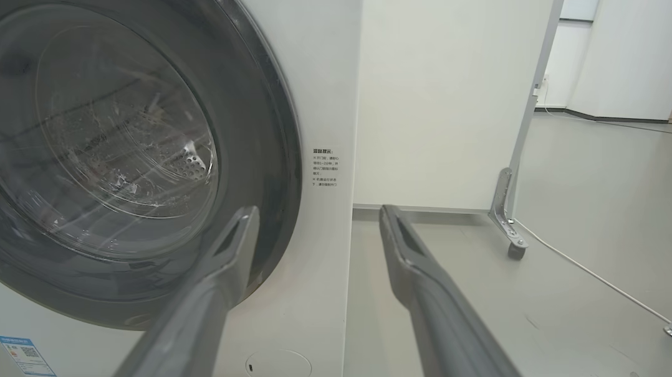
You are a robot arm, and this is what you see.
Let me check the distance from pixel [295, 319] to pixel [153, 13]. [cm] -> 41.0 centimetres
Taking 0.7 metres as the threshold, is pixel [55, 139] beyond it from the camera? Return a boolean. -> false
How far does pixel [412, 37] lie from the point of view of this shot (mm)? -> 796 millimetres
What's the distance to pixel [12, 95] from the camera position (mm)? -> 342 millimetres
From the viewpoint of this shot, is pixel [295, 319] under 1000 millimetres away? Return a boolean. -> true
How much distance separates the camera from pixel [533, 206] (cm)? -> 120.2 centimetres
